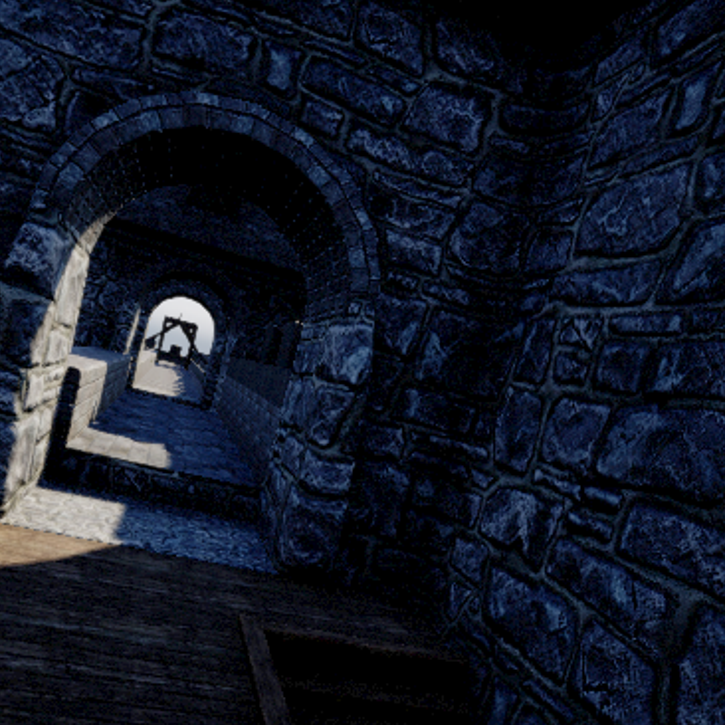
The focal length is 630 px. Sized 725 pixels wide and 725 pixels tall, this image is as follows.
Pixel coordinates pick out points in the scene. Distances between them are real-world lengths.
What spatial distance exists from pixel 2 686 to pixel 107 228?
15161 millimetres

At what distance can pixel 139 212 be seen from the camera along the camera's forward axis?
16745 millimetres

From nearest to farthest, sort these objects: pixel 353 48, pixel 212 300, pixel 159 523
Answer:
1. pixel 353 48
2. pixel 159 523
3. pixel 212 300

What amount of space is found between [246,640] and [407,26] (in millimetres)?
5853

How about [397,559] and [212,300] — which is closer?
[397,559]

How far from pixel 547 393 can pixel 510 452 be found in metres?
0.66

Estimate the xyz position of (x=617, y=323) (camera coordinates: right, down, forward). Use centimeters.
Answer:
(191, -24, 520)

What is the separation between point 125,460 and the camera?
7895 mm

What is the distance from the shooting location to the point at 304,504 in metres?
6.32

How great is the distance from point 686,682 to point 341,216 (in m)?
4.78

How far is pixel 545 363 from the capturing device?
5.93 meters

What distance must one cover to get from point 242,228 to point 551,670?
1493cm

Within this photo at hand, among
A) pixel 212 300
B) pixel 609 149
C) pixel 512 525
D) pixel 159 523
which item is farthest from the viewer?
pixel 212 300

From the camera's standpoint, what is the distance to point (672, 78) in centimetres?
555

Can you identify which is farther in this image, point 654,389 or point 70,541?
point 70,541

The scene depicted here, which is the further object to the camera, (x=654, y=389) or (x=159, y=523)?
(x=159, y=523)

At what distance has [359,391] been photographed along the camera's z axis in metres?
6.42

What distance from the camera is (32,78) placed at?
574 centimetres

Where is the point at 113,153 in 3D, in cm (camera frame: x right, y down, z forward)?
(-231, -188, 594)

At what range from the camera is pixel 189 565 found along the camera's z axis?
593 centimetres

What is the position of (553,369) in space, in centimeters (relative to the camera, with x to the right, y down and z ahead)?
(163, 11, 579)

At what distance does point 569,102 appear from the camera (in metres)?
6.90

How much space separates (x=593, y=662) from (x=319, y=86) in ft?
18.1
